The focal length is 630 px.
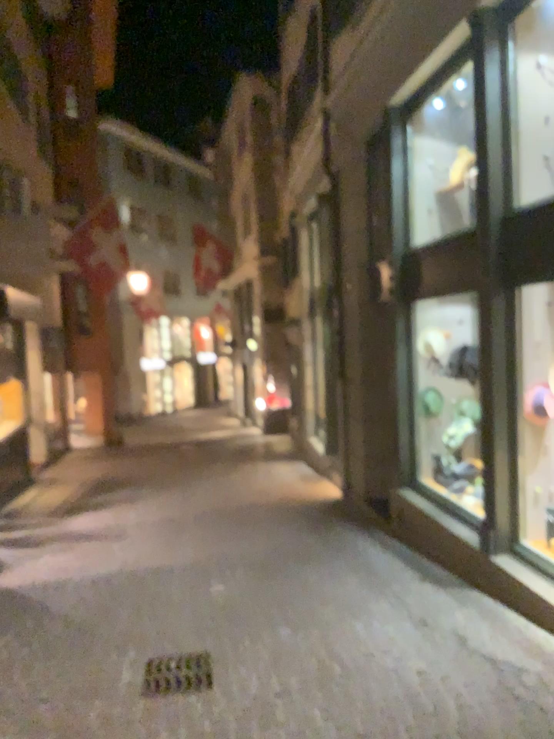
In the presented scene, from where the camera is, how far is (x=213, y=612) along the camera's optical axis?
171 inches

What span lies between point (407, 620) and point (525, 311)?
86.9 inches

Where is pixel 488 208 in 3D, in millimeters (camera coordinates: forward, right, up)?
(4387, 1482, 1073)

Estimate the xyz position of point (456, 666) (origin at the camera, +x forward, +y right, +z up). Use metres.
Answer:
(3.35, 0.96, -1.63)

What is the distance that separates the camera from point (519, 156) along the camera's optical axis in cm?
441

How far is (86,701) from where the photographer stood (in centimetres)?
324

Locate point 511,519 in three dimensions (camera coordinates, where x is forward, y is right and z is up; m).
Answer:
(4.51, 1.69, -1.14)

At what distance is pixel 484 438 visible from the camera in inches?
181

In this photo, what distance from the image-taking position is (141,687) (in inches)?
132

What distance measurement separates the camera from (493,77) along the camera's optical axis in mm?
4391

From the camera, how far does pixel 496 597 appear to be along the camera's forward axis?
169 inches

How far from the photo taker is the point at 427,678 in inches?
128

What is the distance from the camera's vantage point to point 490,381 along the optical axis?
4.49m

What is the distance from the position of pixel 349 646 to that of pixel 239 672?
0.67 m
